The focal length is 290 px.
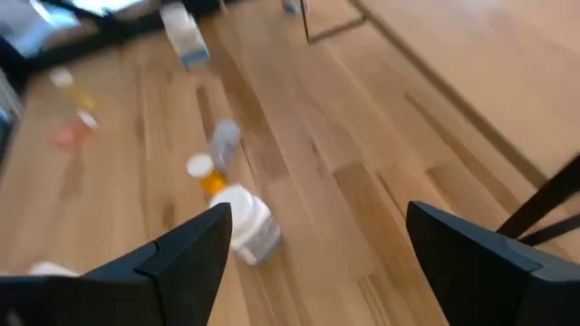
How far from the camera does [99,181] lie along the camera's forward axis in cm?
39.6

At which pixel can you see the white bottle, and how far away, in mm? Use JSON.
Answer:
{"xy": [246, 223], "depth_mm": 239}

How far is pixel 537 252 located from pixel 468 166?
0.940ft

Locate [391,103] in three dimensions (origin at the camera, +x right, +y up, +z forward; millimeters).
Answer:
(126, 79, 387)

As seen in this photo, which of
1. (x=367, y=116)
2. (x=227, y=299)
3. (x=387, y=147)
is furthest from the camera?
(x=367, y=116)

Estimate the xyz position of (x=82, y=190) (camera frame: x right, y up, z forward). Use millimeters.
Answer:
(-287, -37, 391)

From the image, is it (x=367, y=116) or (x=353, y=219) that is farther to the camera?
(x=367, y=116)

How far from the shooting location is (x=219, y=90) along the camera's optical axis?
46.0 cm

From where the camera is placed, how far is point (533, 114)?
0.17 m

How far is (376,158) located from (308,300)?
0.17 meters

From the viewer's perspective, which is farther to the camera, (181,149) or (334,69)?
(334,69)

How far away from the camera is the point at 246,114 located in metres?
0.42

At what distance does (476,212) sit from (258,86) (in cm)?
33.0

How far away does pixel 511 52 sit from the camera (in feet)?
0.66

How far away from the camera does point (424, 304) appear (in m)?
0.25

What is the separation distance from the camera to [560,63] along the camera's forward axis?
0.19 metres

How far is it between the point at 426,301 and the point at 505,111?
173mm

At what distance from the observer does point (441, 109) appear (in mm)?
367
